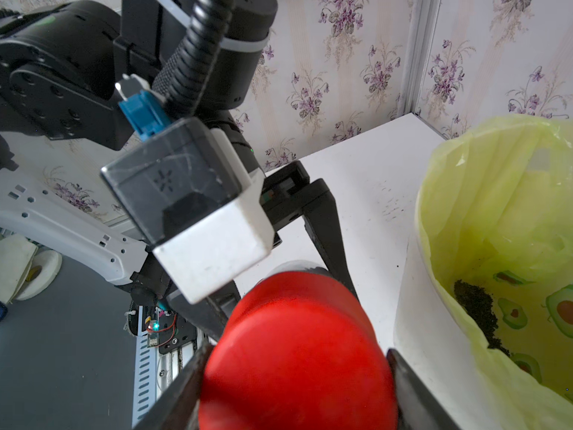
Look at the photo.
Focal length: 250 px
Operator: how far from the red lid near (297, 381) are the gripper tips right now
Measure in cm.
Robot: 1.8 cm.
